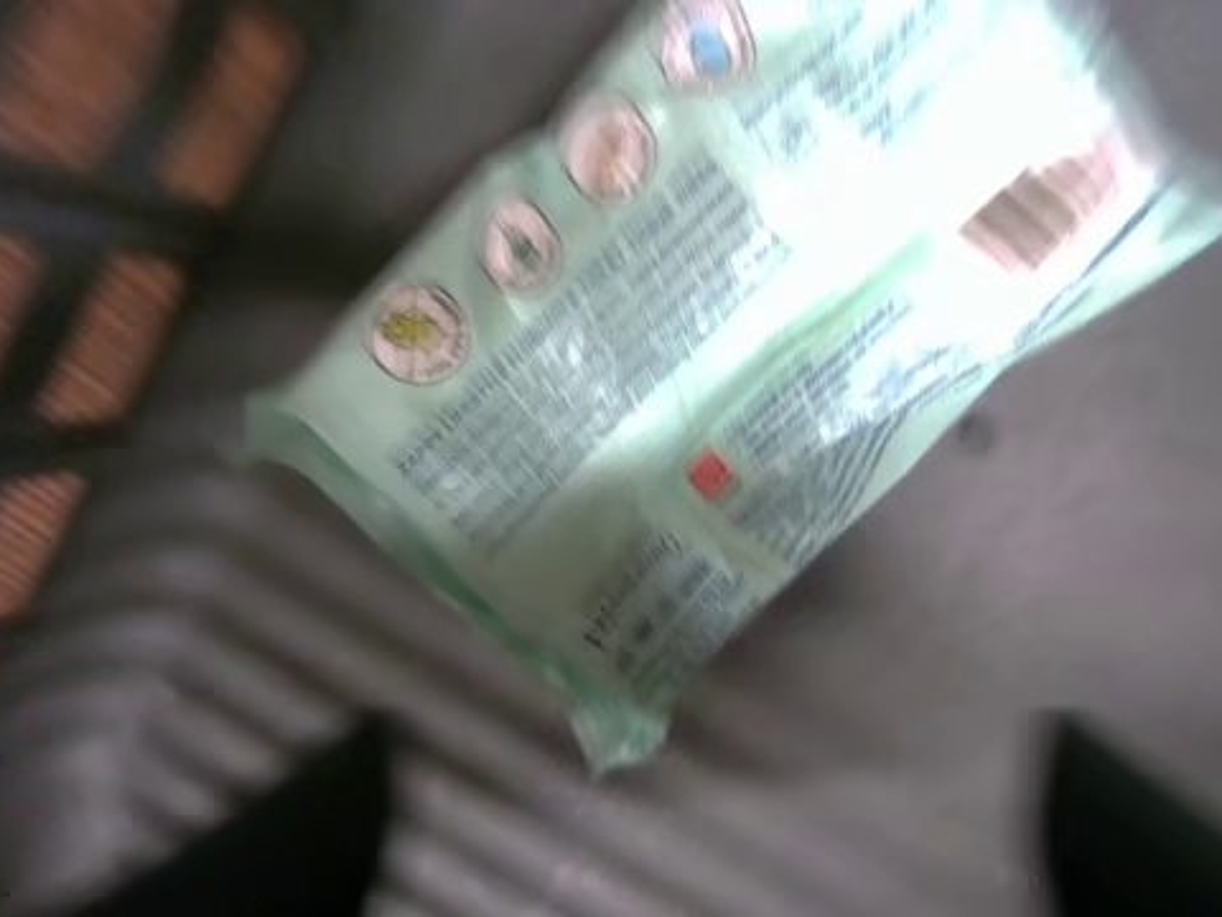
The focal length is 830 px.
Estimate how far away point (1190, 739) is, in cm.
14.6
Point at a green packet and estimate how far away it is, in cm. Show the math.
Location: (841, 192)
Edge pixels: (559, 120), (896, 480)
Size in the image = √((896 - 559)² + (480 - 120)²) = 493 px
Physical size ≈ 7.7 cm
Distance from the camera = focal length × physical size / size in the image = 830 × 7.7 / 493 = 13.0 cm
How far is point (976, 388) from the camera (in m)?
0.133
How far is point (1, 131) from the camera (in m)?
0.084
